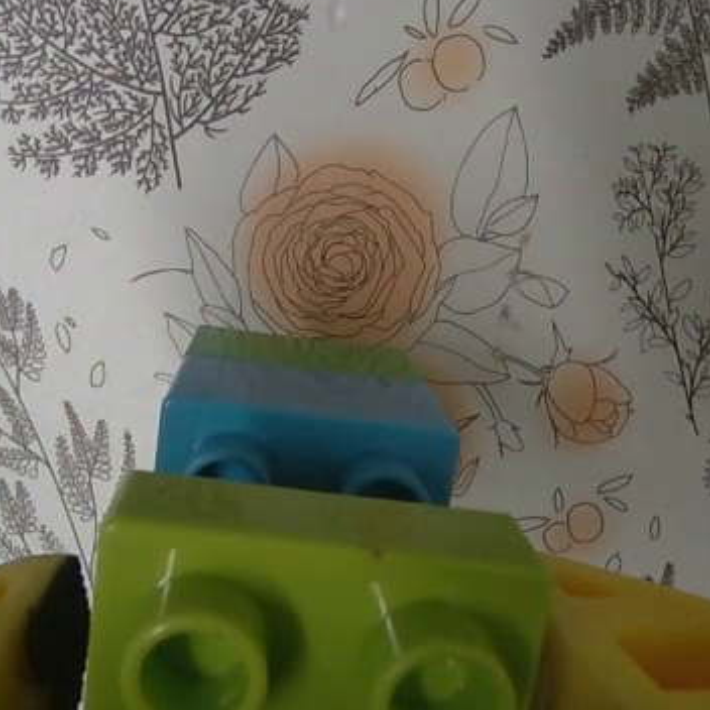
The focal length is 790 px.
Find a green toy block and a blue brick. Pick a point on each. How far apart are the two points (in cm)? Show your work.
Green toy block: at (299, 632), depth ≈ 6.4 cm
Blue brick: at (241, 420), depth ≈ 9.0 cm
Difference in the image plane ≈ 1.4 cm
Depth difference = 9.0 − 6.4 = 2.6 cm
Total distance = √(difference in the image plane² + depth difference²) = √(1.4² + 2.6²) = 3.0 cm
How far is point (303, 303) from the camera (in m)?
0.16
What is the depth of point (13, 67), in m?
0.15
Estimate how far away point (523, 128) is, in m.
0.15
